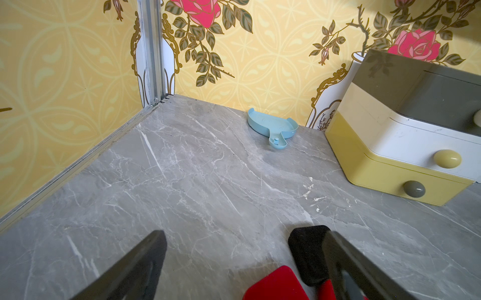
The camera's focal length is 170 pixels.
### the black box at x=306, y=249 less than 200 millimeters from the end effector fingertips
A) Yes
B) No
A

### How far ahead of your fingertips is the red box at x=276, y=285, counting only the way the gripper faces?
A) 17 millimeters
B) 27 millimeters
B

### What's the lateral misalignment of the red box at x=276, y=285 relative to the jaws?
A) left 34 millimeters
B) right 34 millimeters
B

